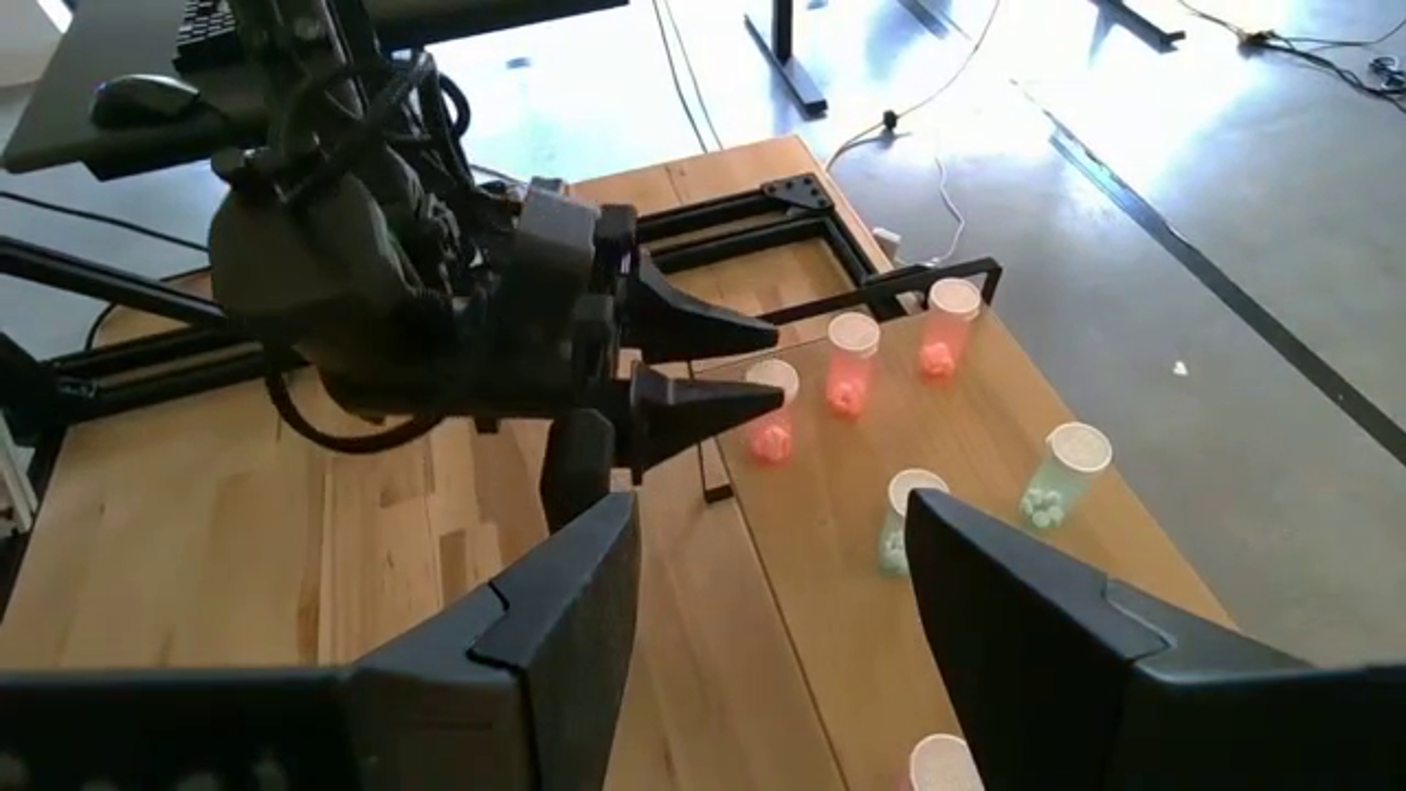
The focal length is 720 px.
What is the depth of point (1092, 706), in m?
0.063
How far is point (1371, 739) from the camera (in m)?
0.040
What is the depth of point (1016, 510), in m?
0.371
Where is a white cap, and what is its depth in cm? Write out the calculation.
Position in the image: (1081, 447)
Edge pixels: (1060, 427), (1102, 469)
Size in the image = sqrt((1102 - 1060)^2 + (469 - 427)^2) = 59 px
Real size ≈ 2.5 cm
Depth = focal length * real size / size in the image = 720 * 2.5 / 59 = 30.5 cm
